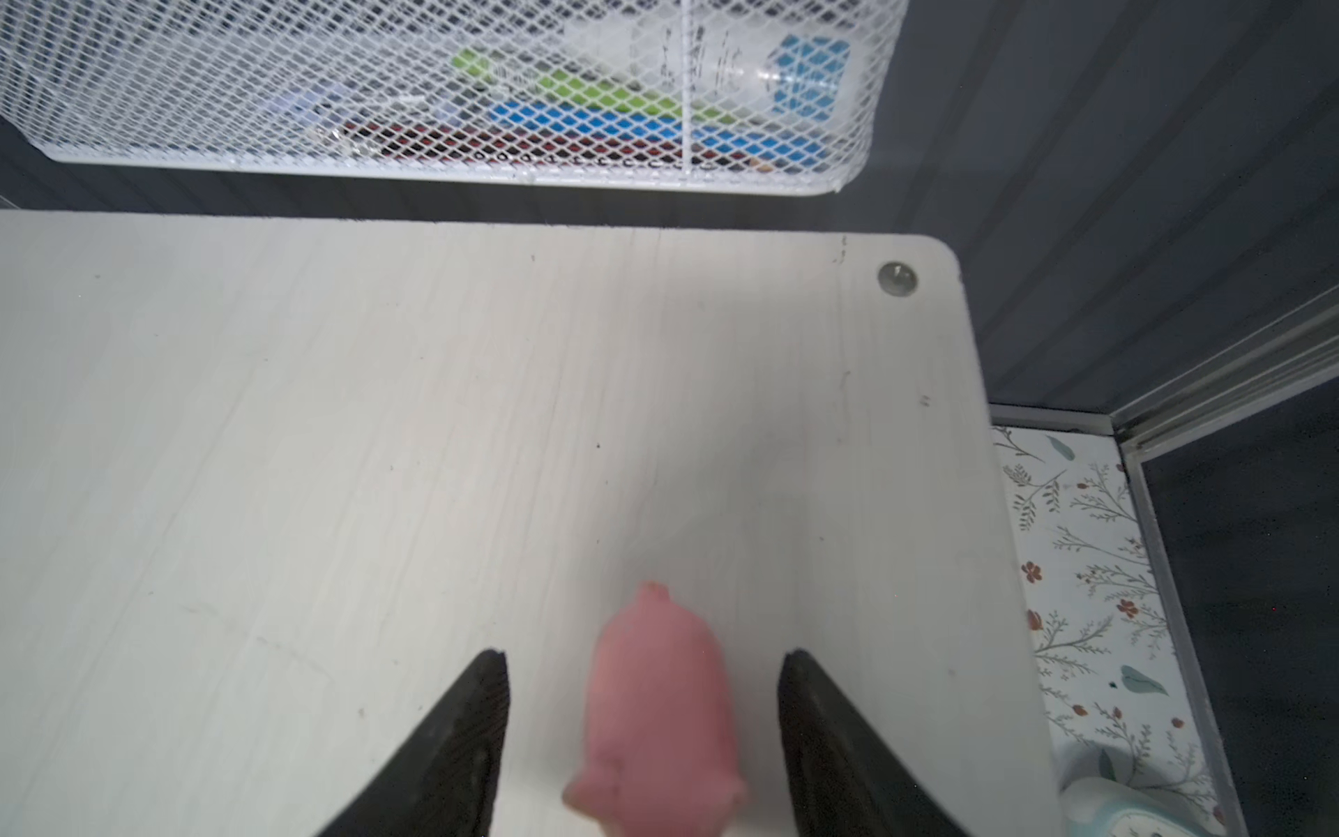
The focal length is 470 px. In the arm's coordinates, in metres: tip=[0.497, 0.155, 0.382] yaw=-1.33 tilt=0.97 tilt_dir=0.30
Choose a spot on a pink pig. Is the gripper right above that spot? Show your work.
Pink pig: at (657, 782)
Going straight down, the gripper lands at: (640, 676)
Error right in the picture ≈ 0.003 m
Error up in the picture ≈ -0.016 m
Picture right, in the arm's axes = (cos(yaw), sin(yaw)) = (cos(-1.33), sin(-1.33)) = (0.238, -0.971)
Picture up, in the arm's axes = (-sin(yaw), cos(yaw)) = (0.971, 0.238)
Move = error right * picture right + error up * picture up = 0.003 * (0.238, -0.971) + (-0.016) * (0.971, 0.238) = (-0.015, -0.007) m
Target = tip + move = (0.497, 0.155) + (-0.015, -0.007) = (0.482, 0.148) m
Length of the move = sqrt((-0.015)^2 + (-0.007)^2) = 0.017 m
Lined up (within 0.02 m)? 0.017 < 0.02, so yes
